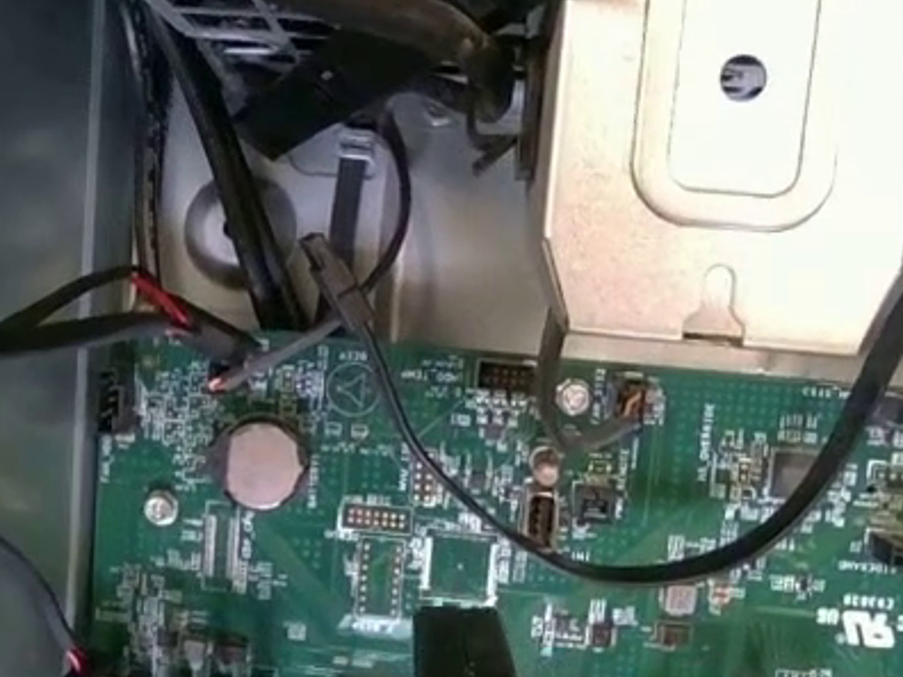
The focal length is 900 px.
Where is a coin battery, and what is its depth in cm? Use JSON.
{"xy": [258, 463], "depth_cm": 21.0}
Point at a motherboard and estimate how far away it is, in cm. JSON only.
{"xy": [710, 493], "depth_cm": 20.7}
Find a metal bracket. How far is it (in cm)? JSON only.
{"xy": [755, 85], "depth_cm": 12.1}
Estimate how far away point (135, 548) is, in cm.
22.0
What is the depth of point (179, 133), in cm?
22.5
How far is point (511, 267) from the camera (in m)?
0.220
